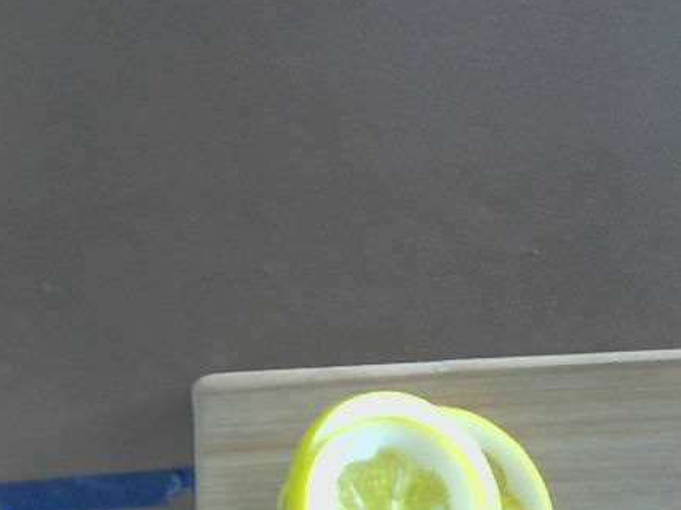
does pixel 565,120 exceed 400 mm in distance from the camera
No
Along the viewing direction, how far away is pixel 34,387? Report lengths in millimetres.
217 mm
Could you work out the distance between pixel 456,326 and pixel 42,111? Report lengths in millimetres.
141 mm
i need the depth for pixel 347,478
Report lengths in millimetres.
144 mm
What distance separates pixel 456,326 from the camera? Report lengths in millimetres.
209 mm
Tell me how far into the scene pixel 558,11 sits, measured from the camera. Report lengths in millimetres.
216 mm
